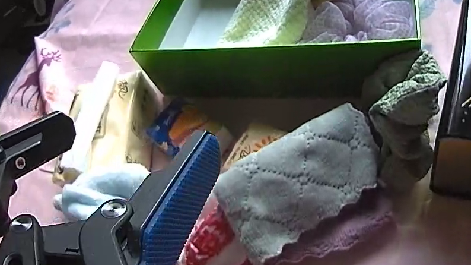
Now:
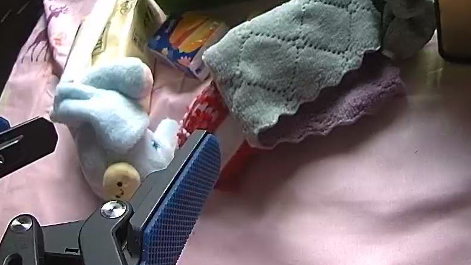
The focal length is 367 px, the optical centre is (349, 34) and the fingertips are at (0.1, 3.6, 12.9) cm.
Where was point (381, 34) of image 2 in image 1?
[379, 169]
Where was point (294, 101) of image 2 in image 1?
[296, 231]
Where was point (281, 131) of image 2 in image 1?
[283, 256]
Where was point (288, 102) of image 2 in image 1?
[291, 232]
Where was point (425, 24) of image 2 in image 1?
[421, 164]
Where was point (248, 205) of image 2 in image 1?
out of view
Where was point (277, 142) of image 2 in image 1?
[278, 263]
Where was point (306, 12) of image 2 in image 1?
[310, 149]
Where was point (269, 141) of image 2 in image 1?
[271, 263]
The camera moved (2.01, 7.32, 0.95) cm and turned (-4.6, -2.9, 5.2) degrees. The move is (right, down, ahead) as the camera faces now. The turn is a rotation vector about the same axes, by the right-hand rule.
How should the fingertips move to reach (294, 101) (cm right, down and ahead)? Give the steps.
In image 1: (296, 231)
Lens distortion: too large to triangulate
Depth by eye ≈ 21.6 cm
Right of the camera = (x - centre x) * depth / focal length = (294 - 349) * 21.6 / 367 = -3.2 cm
Down from the camera = (y - centre y) * depth / focal length = (101 - 34) * 21.6 / 367 = 3.9 cm
From the fingertips = (right, down, depth) - fingertips = (-3.2, 3.9, 21.6) - (0.1, 3.6, 12.9) = (-3.3, 0.3, 8.7) cm
Between the fingers? no
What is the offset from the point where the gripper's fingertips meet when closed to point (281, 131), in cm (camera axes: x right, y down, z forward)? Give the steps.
In image 1: (283, 256)
Lens distortion: too large to triangulate
Depth by eye ≈ 21.4 cm
Right of the camera ≈ -4.1 cm
Down from the camera ≈ 5.9 cm
From the fingertips = (right, down, depth) - fingertips = (-4.1, 5.9, 21.4) - (0.1, 3.6, 12.9) = (-4.2, 2.3, 8.5) cm
Between the fingers? no
